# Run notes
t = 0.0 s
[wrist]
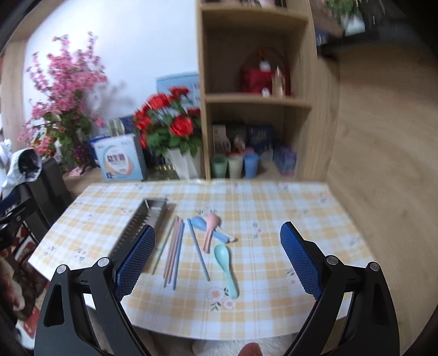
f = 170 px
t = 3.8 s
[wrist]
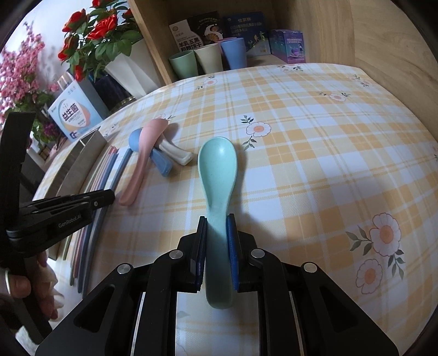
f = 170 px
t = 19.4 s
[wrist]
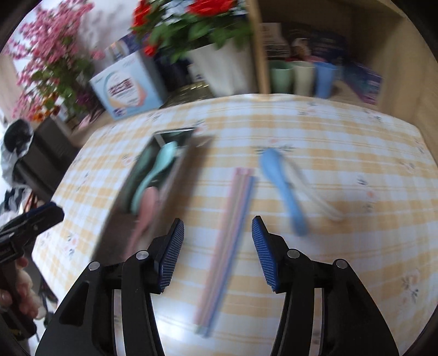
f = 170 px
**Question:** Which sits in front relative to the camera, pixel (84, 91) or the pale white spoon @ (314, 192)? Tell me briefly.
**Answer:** the pale white spoon @ (314, 192)

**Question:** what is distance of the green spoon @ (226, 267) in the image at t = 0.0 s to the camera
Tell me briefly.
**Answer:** That's 36.3 centimetres.

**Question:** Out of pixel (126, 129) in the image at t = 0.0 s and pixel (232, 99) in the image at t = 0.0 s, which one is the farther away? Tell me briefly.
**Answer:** It would be pixel (126, 129) in the image at t = 0.0 s.

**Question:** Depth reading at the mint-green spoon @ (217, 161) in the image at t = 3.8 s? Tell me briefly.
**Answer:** Depth: 15.8 centimetres.

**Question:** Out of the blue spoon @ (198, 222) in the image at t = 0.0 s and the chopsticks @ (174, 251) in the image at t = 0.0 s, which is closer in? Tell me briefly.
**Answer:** The closer one is the chopsticks.

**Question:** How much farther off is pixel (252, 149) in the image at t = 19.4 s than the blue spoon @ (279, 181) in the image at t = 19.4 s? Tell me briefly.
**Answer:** Close to 6.5 centimetres.

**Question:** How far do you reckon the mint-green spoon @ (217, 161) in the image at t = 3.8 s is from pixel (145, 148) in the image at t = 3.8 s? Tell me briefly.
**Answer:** It's about 10.6 centimetres.

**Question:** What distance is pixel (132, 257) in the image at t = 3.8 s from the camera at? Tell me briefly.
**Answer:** Maybe 13.1 centimetres.

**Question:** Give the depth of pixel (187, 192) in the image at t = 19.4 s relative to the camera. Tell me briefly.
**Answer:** It's roughly 26.0 centimetres from the lens.

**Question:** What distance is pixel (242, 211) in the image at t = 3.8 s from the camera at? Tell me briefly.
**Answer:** It's roughly 13.4 centimetres from the lens.

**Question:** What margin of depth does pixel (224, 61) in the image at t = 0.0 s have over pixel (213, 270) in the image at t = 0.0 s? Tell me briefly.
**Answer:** Just about 35.5 centimetres.

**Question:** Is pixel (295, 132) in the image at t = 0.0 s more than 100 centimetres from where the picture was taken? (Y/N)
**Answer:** N

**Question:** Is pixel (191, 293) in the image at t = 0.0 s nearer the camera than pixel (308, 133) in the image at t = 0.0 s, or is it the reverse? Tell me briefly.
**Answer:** Pixel (191, 293) in the image at t = 0.0 s, I think.

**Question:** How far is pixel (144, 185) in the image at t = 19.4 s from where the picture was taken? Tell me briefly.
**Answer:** Estimated at 26.3 centimetres.

